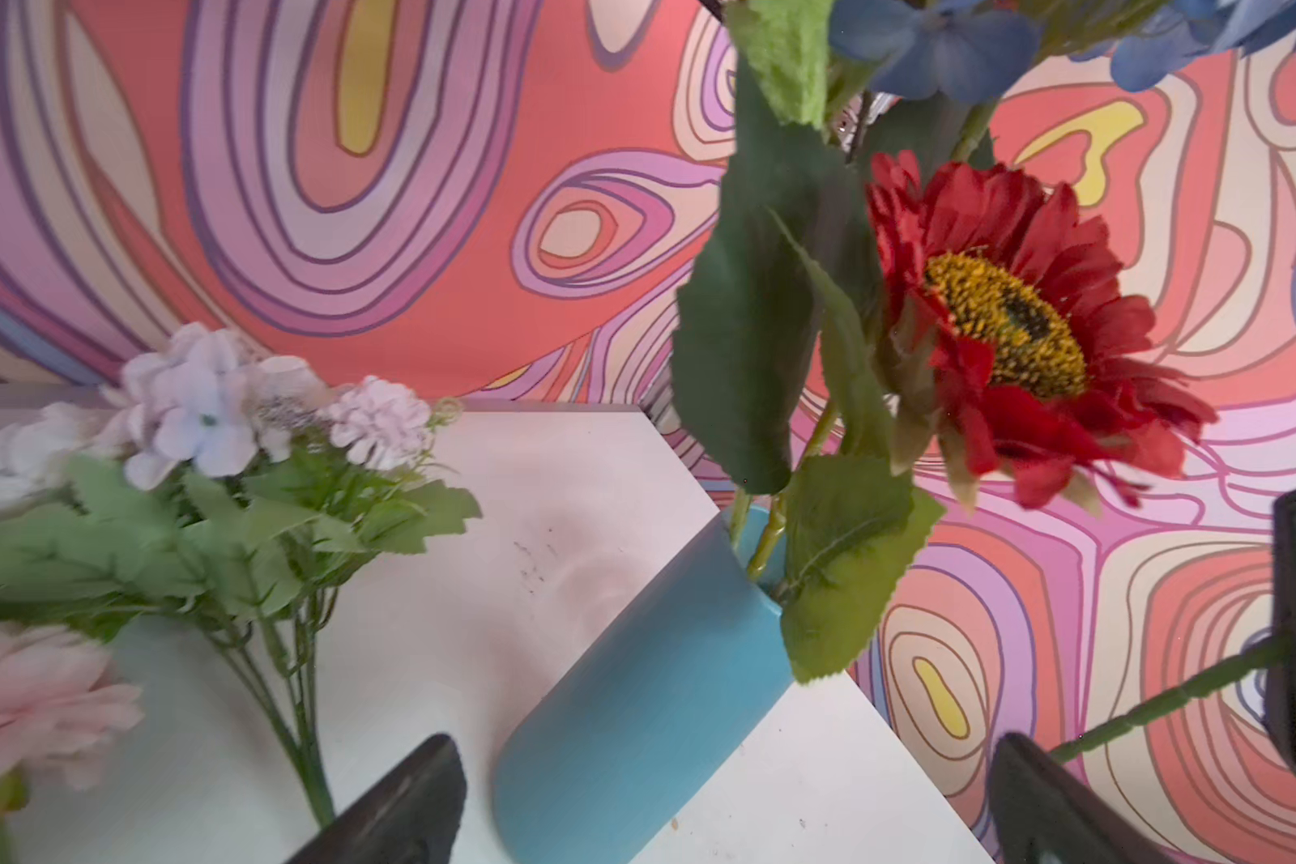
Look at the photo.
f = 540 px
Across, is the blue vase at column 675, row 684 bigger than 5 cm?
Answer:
yes
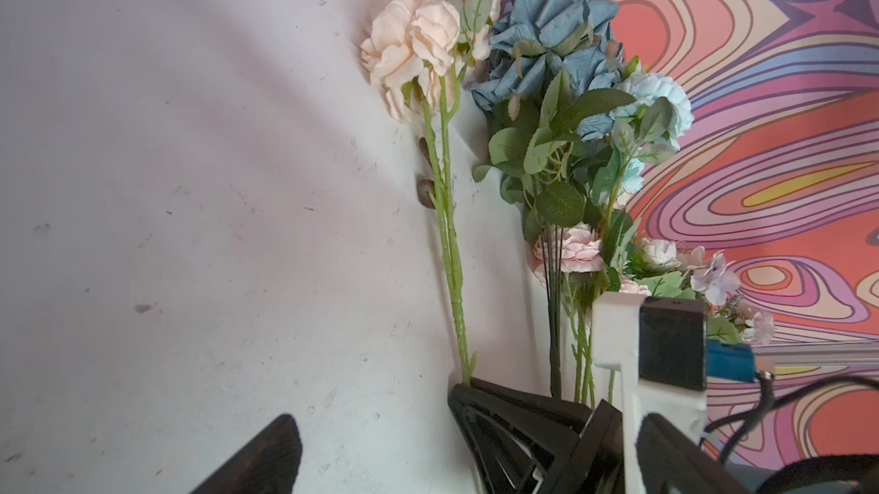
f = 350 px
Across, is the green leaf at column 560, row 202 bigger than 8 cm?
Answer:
no
